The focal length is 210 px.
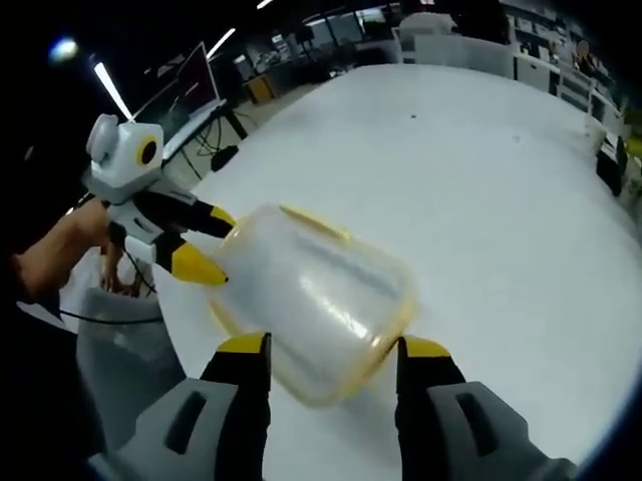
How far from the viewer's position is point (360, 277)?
0.202 meters

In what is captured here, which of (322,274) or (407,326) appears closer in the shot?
(407,326)

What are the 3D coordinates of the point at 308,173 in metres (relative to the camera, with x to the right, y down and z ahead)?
(-0.034, -0.115, 0.335)

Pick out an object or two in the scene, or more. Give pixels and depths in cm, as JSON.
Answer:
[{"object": "container", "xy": [311, 302], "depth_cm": 20.1}]

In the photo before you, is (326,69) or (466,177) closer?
(466,177)

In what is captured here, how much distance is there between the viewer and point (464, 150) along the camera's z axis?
25.1 centimetres

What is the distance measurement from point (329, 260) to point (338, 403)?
0.144m

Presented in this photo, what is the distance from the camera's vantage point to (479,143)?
0.816ft

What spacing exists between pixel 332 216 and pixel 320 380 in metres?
0.186

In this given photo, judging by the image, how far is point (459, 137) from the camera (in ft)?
0.884

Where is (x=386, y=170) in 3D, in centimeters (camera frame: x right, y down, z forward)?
(8.0, -10.2, 27.8)

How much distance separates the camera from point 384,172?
27.6 cm

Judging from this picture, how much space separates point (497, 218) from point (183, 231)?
1.155ft

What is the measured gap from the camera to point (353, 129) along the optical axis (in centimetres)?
37.6

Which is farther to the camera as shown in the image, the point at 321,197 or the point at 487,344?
the point at 321,197

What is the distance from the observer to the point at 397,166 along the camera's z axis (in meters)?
0.274

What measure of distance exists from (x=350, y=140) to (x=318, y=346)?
0.334m

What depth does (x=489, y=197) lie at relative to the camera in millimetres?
199
